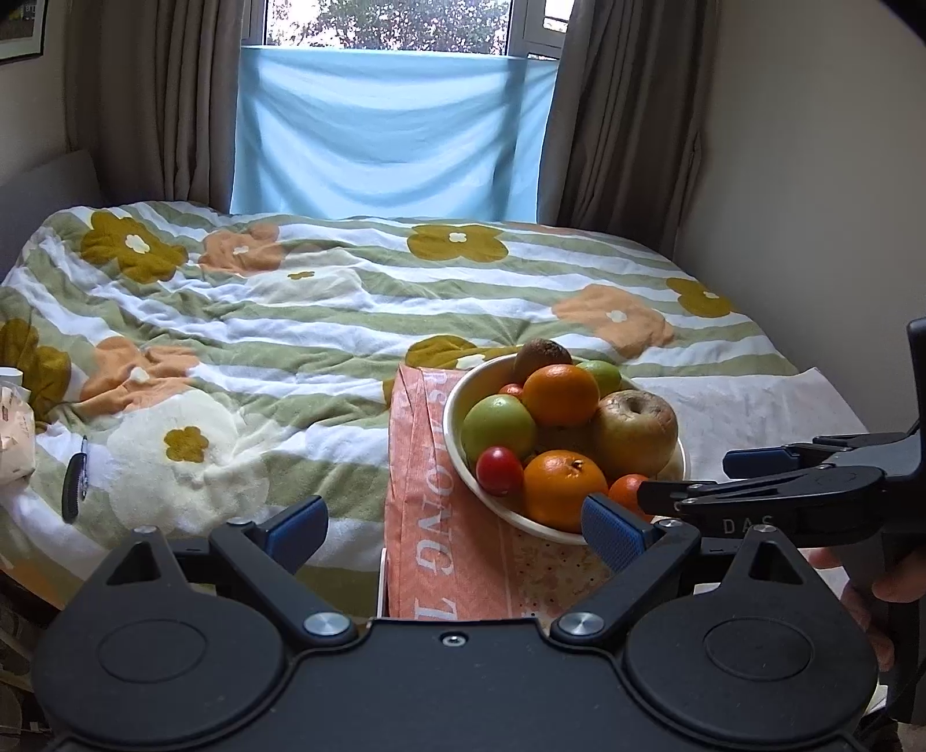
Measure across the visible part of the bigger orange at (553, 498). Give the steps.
True size ≈ 5.3 cm
Edge pixels: (538, 522), (583, 455)
Apparent size = √((583 − 538)² + (522 − 455)²) = 81 px
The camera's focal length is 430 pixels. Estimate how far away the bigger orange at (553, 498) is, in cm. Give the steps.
Depth = focal length × true size ÷ apparent size = 430 × 5.3 ÷ 81 = 28.1 cm
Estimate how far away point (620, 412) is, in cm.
30.4
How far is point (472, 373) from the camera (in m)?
0.37
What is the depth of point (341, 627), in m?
0.06
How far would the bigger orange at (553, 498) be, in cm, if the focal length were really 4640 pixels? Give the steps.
Depth = focal length × true size ÷ apparent size = 4640 × 5.3 ÷ 81 = 303.6 cm
